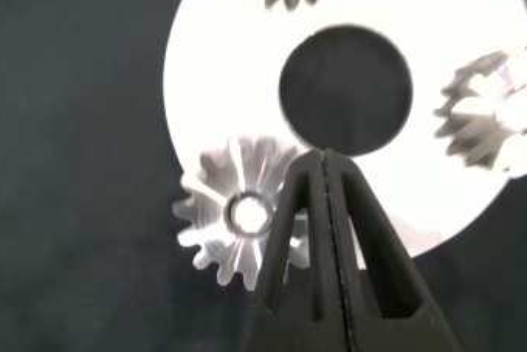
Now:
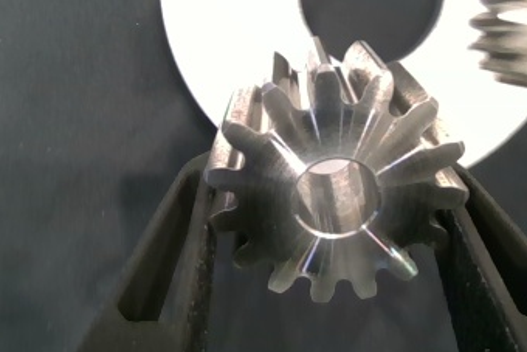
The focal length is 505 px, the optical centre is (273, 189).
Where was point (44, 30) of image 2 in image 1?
[83, 91]
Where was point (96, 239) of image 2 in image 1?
[112, 274]
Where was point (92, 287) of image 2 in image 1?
[104, 319]
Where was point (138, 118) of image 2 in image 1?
[156, 168]
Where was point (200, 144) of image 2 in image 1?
hidden
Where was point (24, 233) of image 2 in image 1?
[50, 265]
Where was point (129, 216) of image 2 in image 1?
[142, 254]
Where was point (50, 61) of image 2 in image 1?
[86, 117]
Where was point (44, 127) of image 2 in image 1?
[76, 173]
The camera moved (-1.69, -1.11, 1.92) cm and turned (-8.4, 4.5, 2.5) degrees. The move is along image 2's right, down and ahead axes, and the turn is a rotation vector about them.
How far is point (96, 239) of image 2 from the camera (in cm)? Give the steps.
Match in image 1: (112, 274)
Lens distortion: small
Corrected for the turn = (112, 274) rotated by (8.4, -4.5, -2.5) degrees = (72, 208)
Shift in y = 208 - 239 = -31 px
Pixels from centre = 208 - 189 = 19 px
Depth = (focal length × move down - pixels from centre × move ahead) / shift = (505 × (-1.11) - 19 × 1.92) / (-31) = (-560.55 - 36.48) / (-31) = -597.03 / (-31) = 19.3 cm
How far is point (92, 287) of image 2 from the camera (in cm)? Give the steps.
Match in image 1: (104, 319)
Lens distortion: small
Corrected for the turn = (104, 319) rotated by (8.4, -4.5, -2.5) degrees = (68, 253)
Shift in y = 253 - 287 = -34 px
Pixels from centre = 253 - 189 = 64 px
Depth = (focal length × move down - pixels from centre × move ahead) / shift = (505 × (-1.11) - 64 × 1.92) / (-34) = (-560.55 - 122.88) / (-34) = -683.43 / (-34) = 20.1 cm
